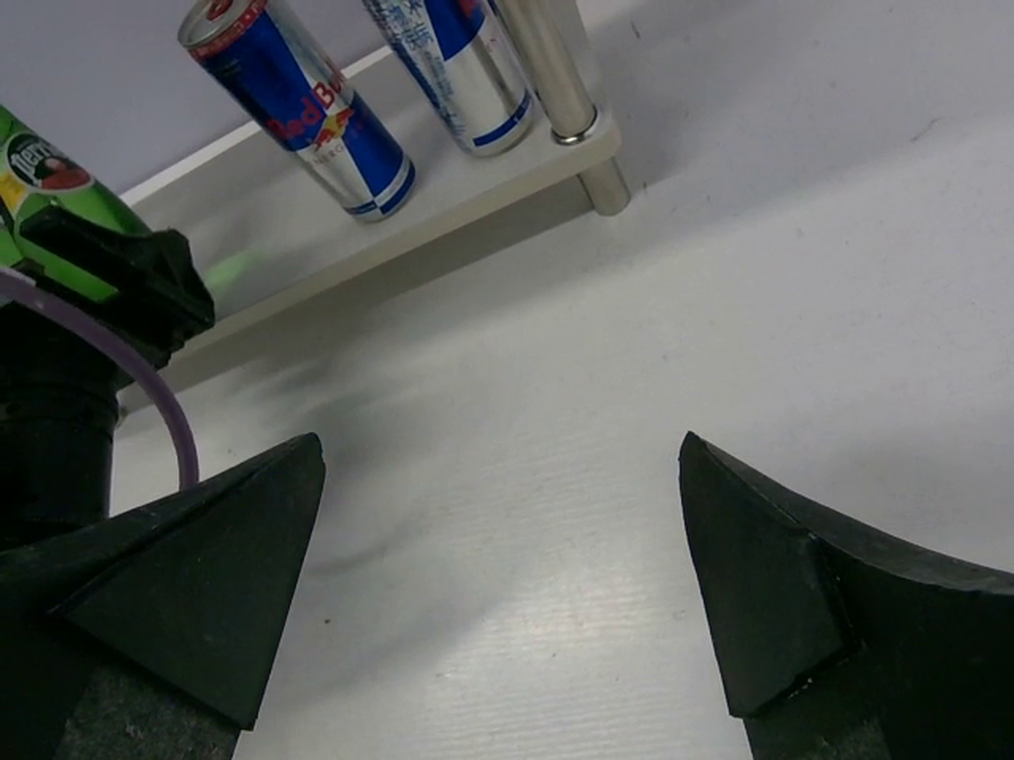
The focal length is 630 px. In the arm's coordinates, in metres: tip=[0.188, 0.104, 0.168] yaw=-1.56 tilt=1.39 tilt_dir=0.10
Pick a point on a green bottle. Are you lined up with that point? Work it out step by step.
Green bottle: at (40, 178)
Spot straight below the gripper: (672, 576)
Offset right in the picture ≈ -0.289 m
Offset up in the picture ≈ 0.207 m
Picture right, in the arm's axes = (cos(yaw), sin(yaw)) = (cos(-1.56), sin(-1.56)) = (0.011, -1.000)
Picture up, in the arm's axes = (-sin(yaw), cos(yaw)) = (1.000, 0.011)
Move = offset right · picture right + offset up · picture up = -0.289 · (0.011, -1.000) + 0.207 · (1.000, 0.011) = (0.204, 0.291) m
Goal = tip + move = (0.188, 0.104) + (0.204, 0.291) = (0.392, 0.395) m
Distance to move = √(0.204² + 0.291²) = 0.355 m
Lined up (within 0.02 m)? 0.355 ≥ 0.02, so no
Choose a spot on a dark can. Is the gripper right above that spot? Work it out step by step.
Dark can: at (251, 43)
Spot straight below the gripper: (672, 576)
Offset right in the picture ≈ -0.127 m
Offset up in the picture ≈ 0.217 m
Picture right, in the arm's axes = (cos(yaw), sin(yaw)) = (cos(-1.56), sin(-1.56)) = (0.011, -1.000)
Picture up, in the arm's axes = (-sin(yaw), cos(yaw)) = (1.000, 0.011)
Move = offset right · picture right + offset up · picture up = -0.127 · (0.011, -1.000) + 0.217 · (1.000, 0.011) = (0.216, 0.129) m
Goal = tip + move = (0.188, 0.104) + (0.216, 0.129) = (0.404, 0.233) m
Distance to move = √(0.216² + 0.129²) = 0.252 m
Lined up (within 0.02 m)? 0.252 ≥ 0.02, so no
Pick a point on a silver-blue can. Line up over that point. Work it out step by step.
Silver-blue can: at (452, 43)
Spot straight below the gripper: (672, 576)
Offset right in the picture ≈ -0.049 m
Offset up in the picture ≈ 0.237 m
Picture right, in the arm's axes = (cos(yaw), sin(yaw)) = (cos(-1.56), sin(-1.56)) = (0.011, -1.000)
Picture up, in the arm's axes = (-sin(yaw), cos(yaw)) = (1.000, 0.011)
Move = offset right · picture right + offset up · picture up = -0.049 · (0.011, -1.000) + 0.237 · (1.000, 0.011) = (0.236, 0.052) m
Goal = tip + move = (0.188, 0.104) + (0.236, 0.052) = (0.424, 0.156) m
Distance to move = √(0.236² + 0.052²) = 0.242 m
Already lined up (within 0.02 m)? 0.242 ≥ 0.02, so no
